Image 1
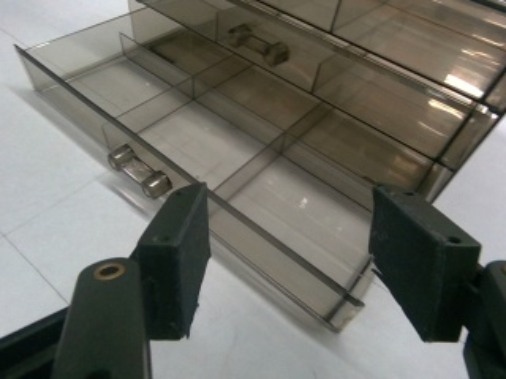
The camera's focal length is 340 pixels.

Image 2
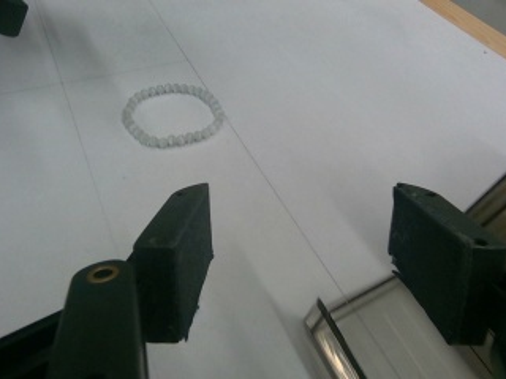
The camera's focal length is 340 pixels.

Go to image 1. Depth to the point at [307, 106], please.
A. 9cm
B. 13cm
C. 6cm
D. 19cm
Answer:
D.
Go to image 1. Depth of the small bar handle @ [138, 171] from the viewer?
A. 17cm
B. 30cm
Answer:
A.
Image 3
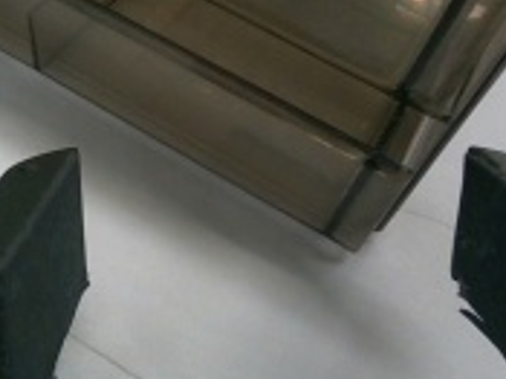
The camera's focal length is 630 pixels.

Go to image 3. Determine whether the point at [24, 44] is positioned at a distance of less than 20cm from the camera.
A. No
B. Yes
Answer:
B.
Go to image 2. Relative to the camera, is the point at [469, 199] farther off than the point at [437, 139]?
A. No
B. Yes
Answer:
A.
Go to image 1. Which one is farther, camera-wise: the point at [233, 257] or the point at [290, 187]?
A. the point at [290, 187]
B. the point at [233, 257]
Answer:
A.
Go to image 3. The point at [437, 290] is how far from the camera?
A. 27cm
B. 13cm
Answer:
B.
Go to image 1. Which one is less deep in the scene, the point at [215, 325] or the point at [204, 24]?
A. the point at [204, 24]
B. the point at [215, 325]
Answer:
B.
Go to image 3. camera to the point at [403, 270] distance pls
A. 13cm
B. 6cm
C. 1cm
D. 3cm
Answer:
A.
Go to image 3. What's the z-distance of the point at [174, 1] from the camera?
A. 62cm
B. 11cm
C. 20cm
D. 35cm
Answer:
B.
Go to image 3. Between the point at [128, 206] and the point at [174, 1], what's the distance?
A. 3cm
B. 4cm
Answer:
B.
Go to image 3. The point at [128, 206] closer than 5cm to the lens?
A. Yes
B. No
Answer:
B.
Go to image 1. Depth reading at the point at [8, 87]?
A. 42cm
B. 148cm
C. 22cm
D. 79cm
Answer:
C.
